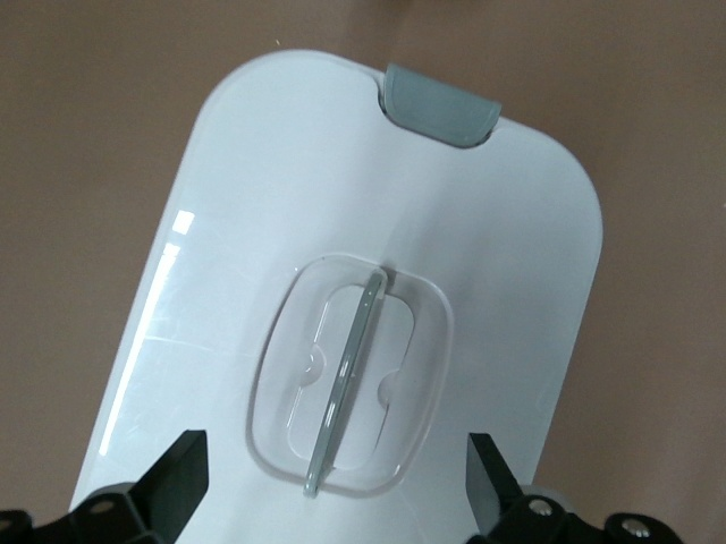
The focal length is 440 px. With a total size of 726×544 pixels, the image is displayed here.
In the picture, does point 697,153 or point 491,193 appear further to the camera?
point 697,153

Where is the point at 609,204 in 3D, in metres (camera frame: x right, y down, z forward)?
(0.228, -0.068, 0.410)

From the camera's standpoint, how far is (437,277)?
9.85 inches

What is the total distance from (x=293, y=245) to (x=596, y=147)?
320mm

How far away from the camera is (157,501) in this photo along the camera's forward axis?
0.115 m

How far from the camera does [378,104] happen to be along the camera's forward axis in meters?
0.245

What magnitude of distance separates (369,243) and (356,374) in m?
0.074

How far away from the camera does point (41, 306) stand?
35.7cm

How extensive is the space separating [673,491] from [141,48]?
634 millimetres

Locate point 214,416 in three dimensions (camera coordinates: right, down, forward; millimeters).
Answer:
(-80, 74, 232)

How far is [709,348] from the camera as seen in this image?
1.390 ft

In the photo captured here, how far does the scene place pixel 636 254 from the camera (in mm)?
414

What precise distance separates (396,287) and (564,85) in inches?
11.44

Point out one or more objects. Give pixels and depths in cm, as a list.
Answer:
- lid handle (346, 380): 24.2 cm

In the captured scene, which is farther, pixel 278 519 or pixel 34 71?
pixel 34 71

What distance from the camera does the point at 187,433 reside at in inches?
5.68

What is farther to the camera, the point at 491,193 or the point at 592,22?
the point at 592,22

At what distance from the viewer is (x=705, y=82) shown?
41.6 cm
